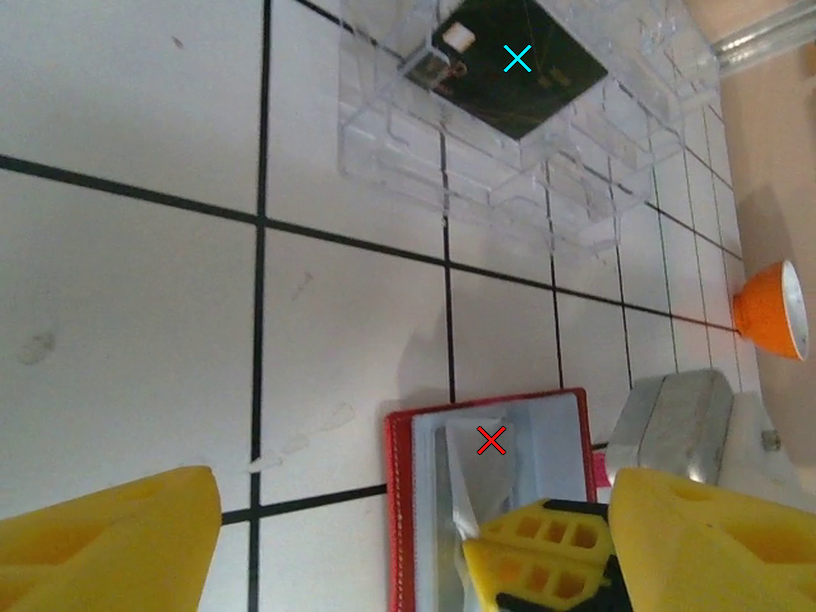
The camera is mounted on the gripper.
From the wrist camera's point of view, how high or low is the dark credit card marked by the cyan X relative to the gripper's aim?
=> 7.3 cm up
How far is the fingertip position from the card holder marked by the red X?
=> 14.7 cm
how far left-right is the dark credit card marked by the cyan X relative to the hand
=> 4.4 cm to the right
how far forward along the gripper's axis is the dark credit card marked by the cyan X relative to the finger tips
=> 16.4 cm
